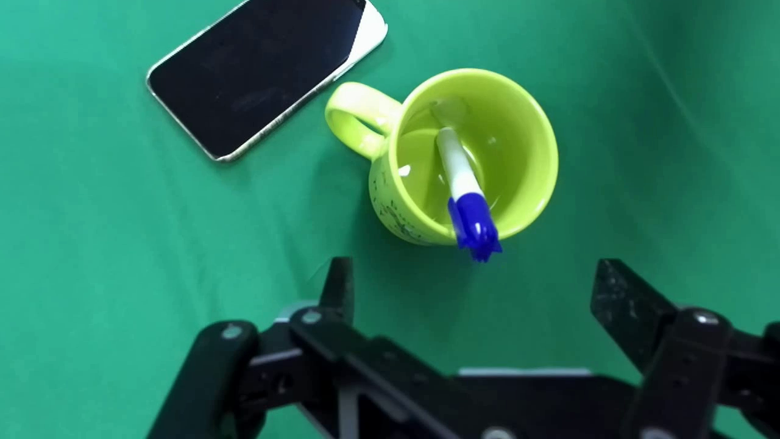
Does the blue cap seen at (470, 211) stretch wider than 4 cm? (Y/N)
N
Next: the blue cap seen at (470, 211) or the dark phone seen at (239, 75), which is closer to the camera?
The blue cap is closer.
